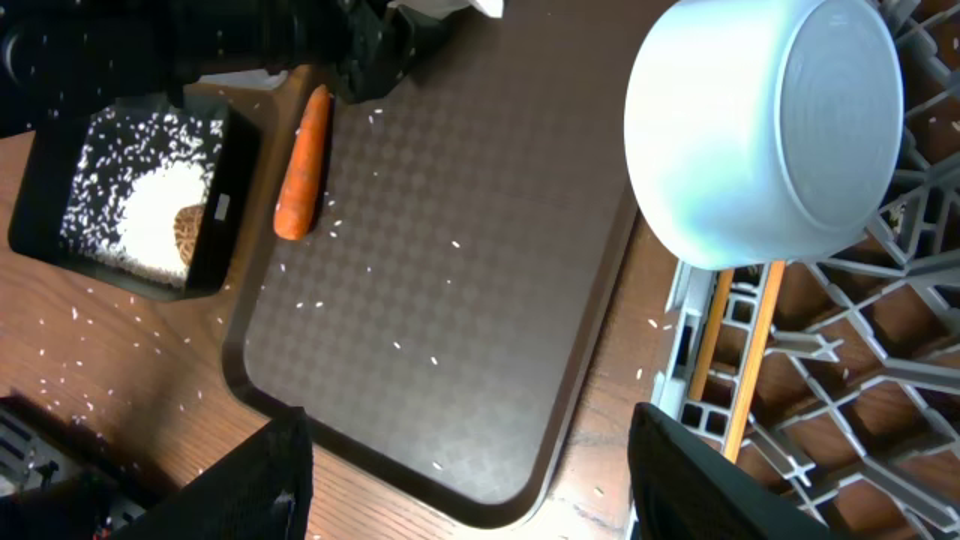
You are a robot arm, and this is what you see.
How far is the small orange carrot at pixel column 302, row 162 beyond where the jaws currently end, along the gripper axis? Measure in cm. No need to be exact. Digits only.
33
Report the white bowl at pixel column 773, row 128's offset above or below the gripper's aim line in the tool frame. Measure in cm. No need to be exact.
up 5
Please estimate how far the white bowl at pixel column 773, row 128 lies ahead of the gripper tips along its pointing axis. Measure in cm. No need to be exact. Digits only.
9
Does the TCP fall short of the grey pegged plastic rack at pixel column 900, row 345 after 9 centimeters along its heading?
yep
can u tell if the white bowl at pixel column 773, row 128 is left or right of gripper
right
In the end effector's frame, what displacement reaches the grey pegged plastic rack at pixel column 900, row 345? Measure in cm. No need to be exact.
right 23, down 8, forward 15
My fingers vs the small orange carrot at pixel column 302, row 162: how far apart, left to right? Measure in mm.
left 145
